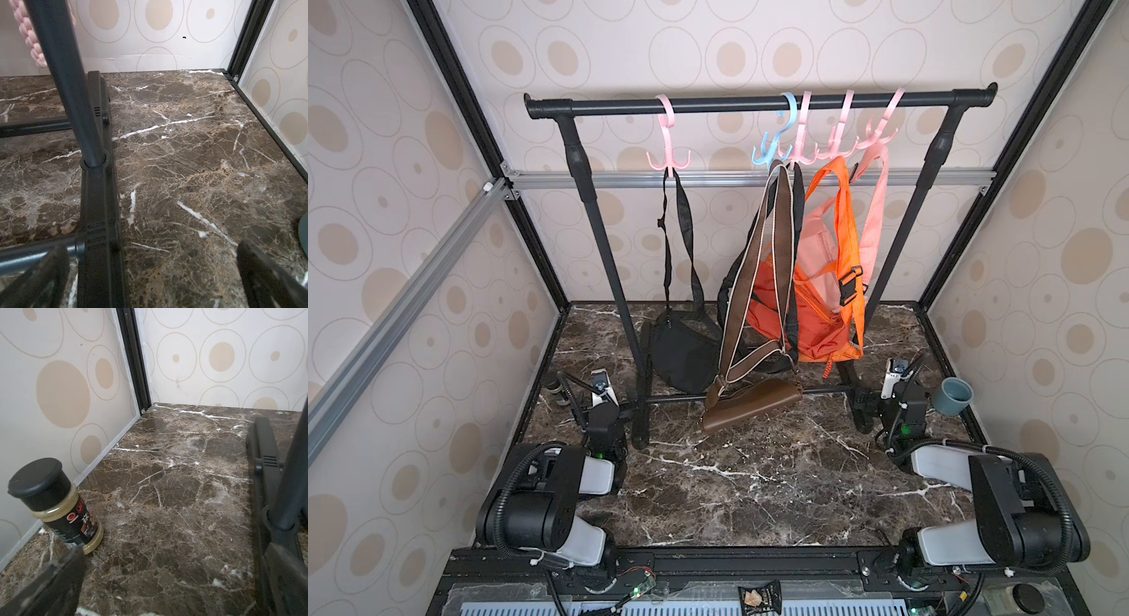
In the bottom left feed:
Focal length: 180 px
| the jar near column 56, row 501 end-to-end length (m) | 0.108 |
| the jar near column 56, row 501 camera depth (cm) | 15.9 |
